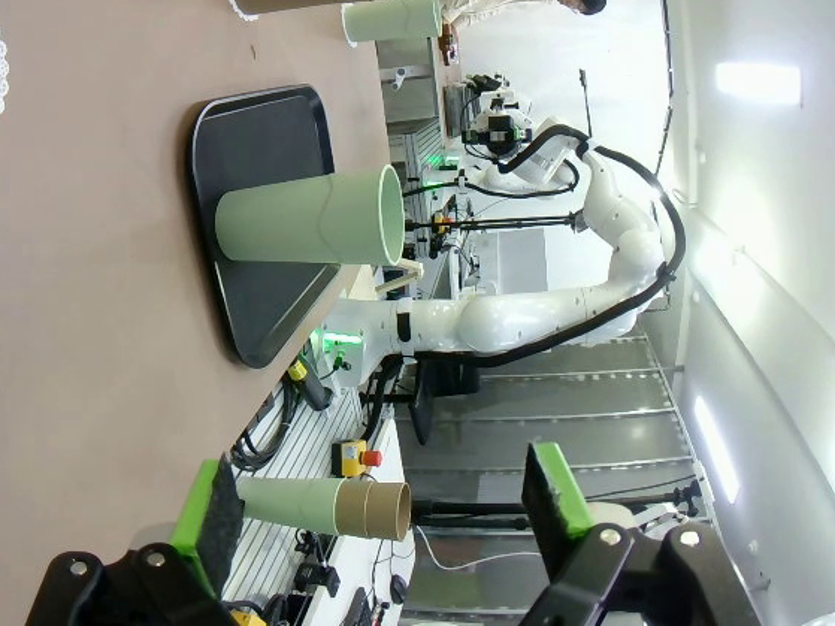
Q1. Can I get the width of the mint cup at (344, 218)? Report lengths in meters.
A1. 0.070 meters.

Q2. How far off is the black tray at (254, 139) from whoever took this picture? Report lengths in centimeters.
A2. 55.5 centimeters.

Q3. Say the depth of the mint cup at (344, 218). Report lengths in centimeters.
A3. 42.0 centimeters.

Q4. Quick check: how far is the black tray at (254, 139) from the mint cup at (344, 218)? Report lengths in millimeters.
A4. 200 millimeters.

